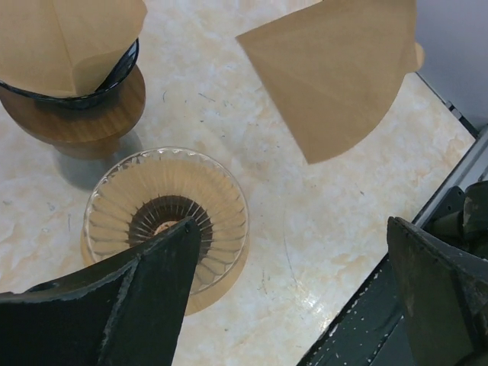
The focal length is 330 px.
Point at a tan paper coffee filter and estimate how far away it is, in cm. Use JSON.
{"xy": [333, 55], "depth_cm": 20.9}
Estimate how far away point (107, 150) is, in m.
0.300
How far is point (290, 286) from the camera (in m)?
0.408
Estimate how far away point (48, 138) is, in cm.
23.8
